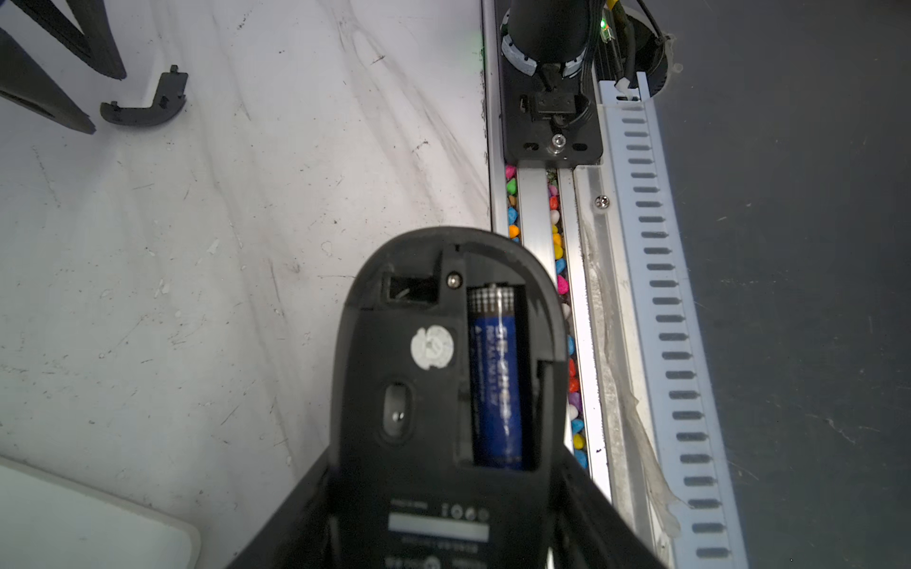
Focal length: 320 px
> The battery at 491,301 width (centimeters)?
1.2 centimeters
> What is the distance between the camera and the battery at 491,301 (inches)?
3.2 inches
